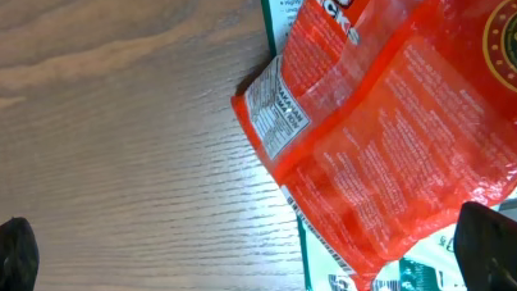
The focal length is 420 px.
What is the forward (approach-axis) distance from the jaw tips to the white barcode label at [278, 116] in centimeters? Tell me briefly. -> Close to 7.5 cm.
Relative to the hand, does the white barcode label at [278, 116] fall on the left or right? Tell me briefly. -> Right for the white barcode label at [278, 116].
